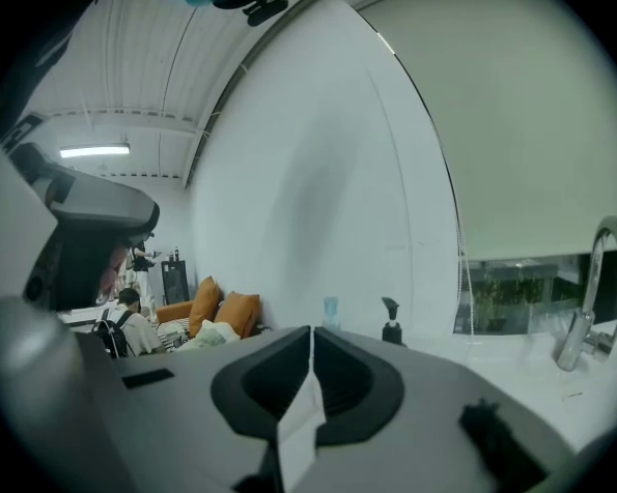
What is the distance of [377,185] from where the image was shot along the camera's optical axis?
32.5 cm

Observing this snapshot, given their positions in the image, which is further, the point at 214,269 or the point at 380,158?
the point at 214,269

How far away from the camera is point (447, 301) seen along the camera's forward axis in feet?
0.762

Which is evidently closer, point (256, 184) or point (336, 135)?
point (336, 135)

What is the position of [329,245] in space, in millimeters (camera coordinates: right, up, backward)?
(57, 1, -429)

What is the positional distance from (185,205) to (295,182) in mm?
3507

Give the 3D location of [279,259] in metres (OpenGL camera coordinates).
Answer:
(-0.112, -0.050, -0.596)

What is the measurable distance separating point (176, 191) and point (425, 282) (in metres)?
4.107

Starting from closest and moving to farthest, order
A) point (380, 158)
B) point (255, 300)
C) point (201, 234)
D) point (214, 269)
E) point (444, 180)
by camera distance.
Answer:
point (444, 180), point (380, 158), point (255, 300), point (214, 269), point (201, 234)

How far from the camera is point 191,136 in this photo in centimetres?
156.6

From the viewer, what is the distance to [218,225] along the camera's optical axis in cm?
116.9

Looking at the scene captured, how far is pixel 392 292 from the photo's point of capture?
31.3 cm

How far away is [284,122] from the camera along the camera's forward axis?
548 millimetres

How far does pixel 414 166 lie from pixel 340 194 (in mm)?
189

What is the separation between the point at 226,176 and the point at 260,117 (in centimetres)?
50.7

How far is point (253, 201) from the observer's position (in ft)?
2.377

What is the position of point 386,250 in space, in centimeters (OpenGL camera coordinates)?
(17.1, -0.8, -32.1)

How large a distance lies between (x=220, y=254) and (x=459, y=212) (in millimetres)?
1376

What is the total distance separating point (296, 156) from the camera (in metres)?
0.506

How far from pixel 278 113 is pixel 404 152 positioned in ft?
1.989

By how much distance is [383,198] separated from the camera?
32.0 centimetres

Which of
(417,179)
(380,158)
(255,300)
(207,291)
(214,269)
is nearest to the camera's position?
(417,179)

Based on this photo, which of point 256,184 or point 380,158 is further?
point 256,184
